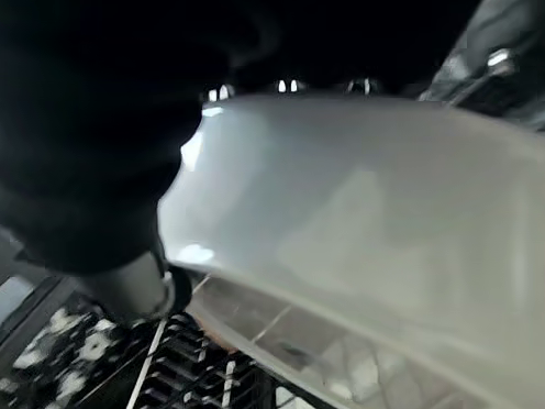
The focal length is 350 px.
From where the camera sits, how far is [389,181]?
7.4 cm

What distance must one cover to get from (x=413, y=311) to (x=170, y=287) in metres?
0.061

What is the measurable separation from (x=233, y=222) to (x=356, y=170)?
0.031 m

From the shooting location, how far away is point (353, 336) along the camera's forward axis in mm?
148

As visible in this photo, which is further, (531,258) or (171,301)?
(171,301)

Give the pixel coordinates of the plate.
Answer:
(412, 212)

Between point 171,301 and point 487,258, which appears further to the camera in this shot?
point 171,301

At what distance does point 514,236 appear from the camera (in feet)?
0.217

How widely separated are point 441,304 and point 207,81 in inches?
2.39

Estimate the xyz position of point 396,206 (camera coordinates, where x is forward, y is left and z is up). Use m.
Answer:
(0.073, -0.026, 0.000)

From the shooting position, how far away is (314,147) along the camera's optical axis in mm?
78

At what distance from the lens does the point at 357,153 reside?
0.076 meters

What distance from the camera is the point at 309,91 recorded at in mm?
83

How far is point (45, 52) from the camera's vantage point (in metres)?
0.046

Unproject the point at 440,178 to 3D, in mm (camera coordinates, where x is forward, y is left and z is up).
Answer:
(72, -34, 5)

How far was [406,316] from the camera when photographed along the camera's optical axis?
0.068m

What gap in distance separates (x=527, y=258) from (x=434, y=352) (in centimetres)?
2.5
